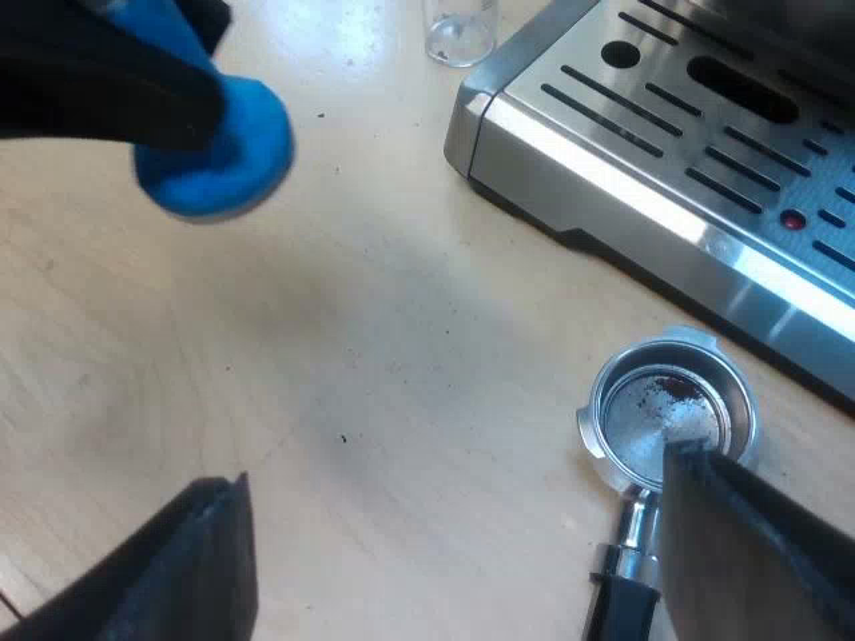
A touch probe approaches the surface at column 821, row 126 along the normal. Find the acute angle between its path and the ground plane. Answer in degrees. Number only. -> 88
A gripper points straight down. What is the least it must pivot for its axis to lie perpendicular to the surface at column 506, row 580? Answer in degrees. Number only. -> 0
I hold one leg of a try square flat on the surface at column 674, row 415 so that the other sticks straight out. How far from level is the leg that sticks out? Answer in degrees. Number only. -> 82
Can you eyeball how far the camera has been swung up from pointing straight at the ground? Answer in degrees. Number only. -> 30
